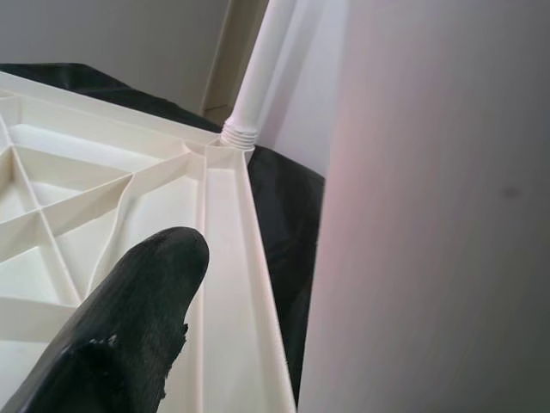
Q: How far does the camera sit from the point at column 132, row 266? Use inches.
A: 2.6 in
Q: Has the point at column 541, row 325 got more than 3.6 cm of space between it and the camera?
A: yep
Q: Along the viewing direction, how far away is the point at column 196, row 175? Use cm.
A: 41.4 cm
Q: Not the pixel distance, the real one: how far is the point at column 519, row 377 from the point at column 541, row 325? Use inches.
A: 0.3 in
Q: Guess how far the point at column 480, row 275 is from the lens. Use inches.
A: 1.8 in
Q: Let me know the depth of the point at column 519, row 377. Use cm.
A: 4.8 cm
